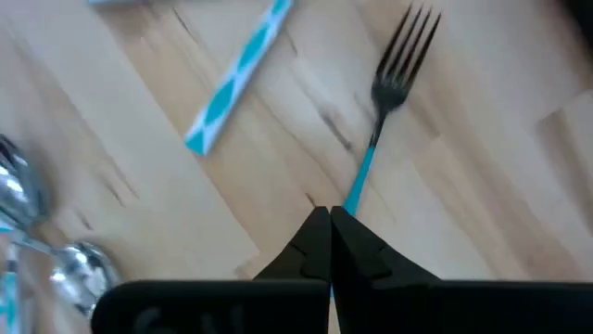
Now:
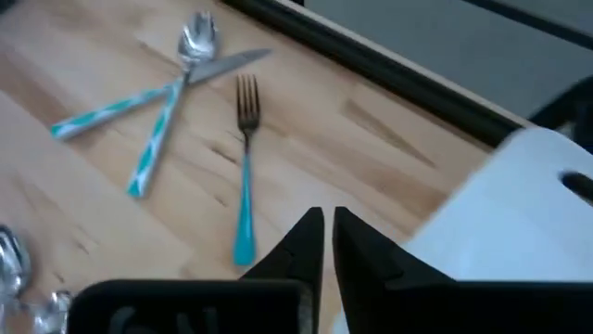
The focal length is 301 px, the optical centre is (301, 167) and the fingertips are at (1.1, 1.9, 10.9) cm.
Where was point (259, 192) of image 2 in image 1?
[368, 209]
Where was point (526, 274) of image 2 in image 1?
out of view
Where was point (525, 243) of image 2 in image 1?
out of view
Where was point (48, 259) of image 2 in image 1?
[69, 189]
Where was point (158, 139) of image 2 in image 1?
[245, 75]
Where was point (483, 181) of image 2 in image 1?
out of view
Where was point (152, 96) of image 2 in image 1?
out of view
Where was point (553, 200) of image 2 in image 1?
out of view
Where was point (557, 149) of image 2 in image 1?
out of view
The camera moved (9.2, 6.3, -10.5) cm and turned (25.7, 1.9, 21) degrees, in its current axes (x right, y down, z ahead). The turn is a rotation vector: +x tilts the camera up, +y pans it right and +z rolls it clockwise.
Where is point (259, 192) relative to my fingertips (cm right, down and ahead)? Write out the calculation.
Same point in image 1: (368, 209)
Lens distortion: small
With the camera's turn undone = (368, 209) rotated by (-25.7, -1.9, -21) degrees = (407, 330)
Shift in x = 407 - 259 = 148 px
Pixels from centre = 407 - 301 = 106 px
Depth = (focal length × move right - pixels from centre × move ahead) / shift = (301 × 9.2 - 106 × (-10.5)) / 148 = (2769.2 - (-1113)) / 148 = 3882.2 / 148 = 26.2 cm
Right of the camera = (x - centre x) × depth / focal length = (259 - 301) × 26.2 / 301 = -3.7 cm
Down from the camera = (y - centre y) × depth / focal length = (192 - 167) × 26.2 / 301 = 2.2 cm
Offset = (right, down, depth) - fingertips = (-3.7, 2.2, 26.2) - (1.1, 1.9, 10.9) = (-4.8, 0.3, 15.3) cm
Is that point where the fingertips would close? no
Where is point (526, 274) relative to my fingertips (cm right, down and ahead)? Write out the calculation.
Same point in image 1: out of view, so can't triangulate
Estimated depth ≈ 22.0 cm
Right of the camera ≈ 16.7 cm
Down from the camera ≈ 7.9 cm
Offset = (right, down, depth) - fingertips = (16.7, 7.9, 22.0) - (1.1, 1.9, 10.9) = (15.6, 6.0, 11.1) cm
Is that point where the fingertips would close? no
